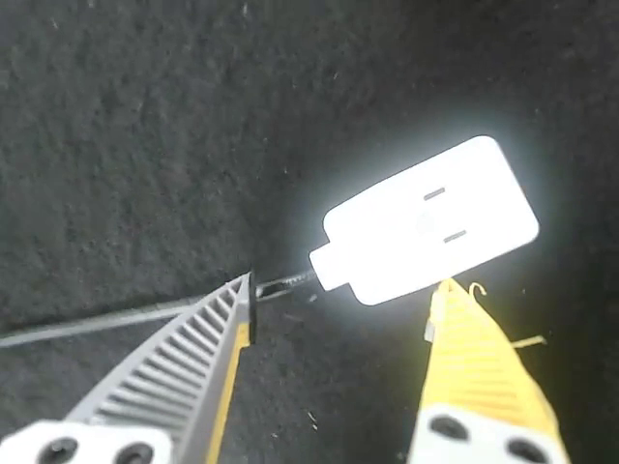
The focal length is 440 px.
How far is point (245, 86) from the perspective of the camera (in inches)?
5.16

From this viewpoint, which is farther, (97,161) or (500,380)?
(97,161)

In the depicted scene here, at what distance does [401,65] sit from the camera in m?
0.129

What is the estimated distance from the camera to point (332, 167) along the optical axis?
13.4 centimetres

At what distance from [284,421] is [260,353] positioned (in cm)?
2.6

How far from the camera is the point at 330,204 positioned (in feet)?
0.445

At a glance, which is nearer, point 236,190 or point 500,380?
point 500,380

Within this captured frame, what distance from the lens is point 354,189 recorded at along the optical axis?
0.443 feet

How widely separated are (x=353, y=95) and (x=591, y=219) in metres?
0.082

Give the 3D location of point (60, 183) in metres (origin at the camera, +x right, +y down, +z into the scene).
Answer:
(-0.073, -0.013, 0.136)

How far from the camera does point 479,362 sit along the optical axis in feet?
0.281

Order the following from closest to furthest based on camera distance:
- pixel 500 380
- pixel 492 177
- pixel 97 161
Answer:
pixel 500 380
pixel 492 177
pixel 97 161

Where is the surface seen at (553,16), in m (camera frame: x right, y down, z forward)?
(0.073, -0.060, 0.126)

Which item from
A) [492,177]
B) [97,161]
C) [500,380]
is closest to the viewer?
[500,380]

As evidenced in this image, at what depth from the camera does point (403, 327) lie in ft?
0.466

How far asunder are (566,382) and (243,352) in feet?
0.347

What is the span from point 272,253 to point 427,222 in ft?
0.159

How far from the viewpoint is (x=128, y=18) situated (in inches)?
5.08

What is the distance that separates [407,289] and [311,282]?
3.1 cm

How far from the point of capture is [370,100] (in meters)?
0.131

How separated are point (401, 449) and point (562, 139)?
11.2 centimetres

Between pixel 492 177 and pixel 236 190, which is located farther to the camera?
pixel 236 190

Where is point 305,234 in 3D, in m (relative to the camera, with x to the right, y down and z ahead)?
(0.002, 0.003, 0.137)
